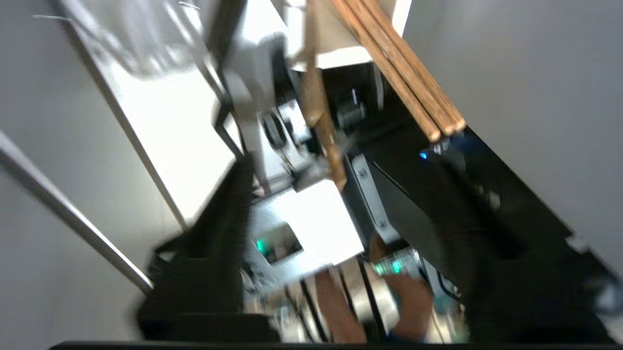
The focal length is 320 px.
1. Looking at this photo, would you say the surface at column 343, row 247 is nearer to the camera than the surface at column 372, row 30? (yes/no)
no
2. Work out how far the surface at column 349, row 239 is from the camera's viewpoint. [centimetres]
44.8
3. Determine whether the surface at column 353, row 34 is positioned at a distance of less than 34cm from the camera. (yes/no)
yes
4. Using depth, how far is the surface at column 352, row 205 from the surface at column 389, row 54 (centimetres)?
28.3
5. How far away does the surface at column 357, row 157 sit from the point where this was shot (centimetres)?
40.6
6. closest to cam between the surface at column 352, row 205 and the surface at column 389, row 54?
surface at column 389, row 54
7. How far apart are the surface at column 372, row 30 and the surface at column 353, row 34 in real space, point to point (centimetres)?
1.1
